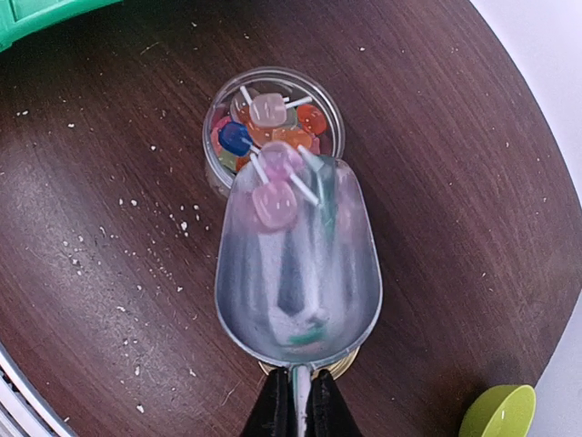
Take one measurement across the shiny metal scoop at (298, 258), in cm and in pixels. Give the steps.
Actual size ≈ 6.0 cm
Edges: (220, 250), (378, 268)
Size in the image = √((378 − 220)² + (268 − 250)²) = 159 px
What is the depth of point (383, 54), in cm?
27.6
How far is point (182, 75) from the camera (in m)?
0.214
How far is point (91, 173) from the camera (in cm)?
18.8
